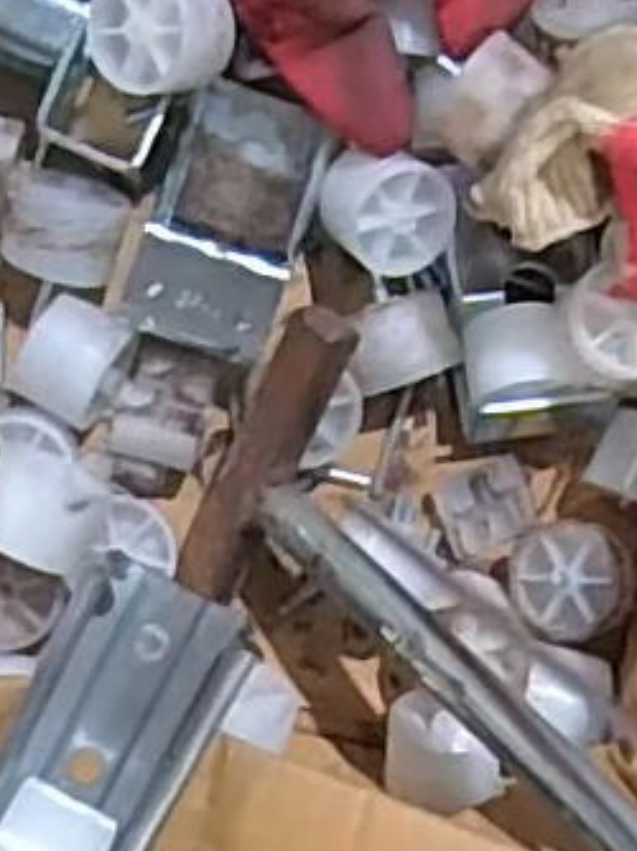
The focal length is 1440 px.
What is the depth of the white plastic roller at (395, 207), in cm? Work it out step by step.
Edge pixels: (317, 213), (456, 213)
Real size: about 4.2 cm
Apparent size = 456 - 317 = 139 px
Depth = focal length * real size / apparent size = 1440 * 4.2 / 139 = 43.5 cm
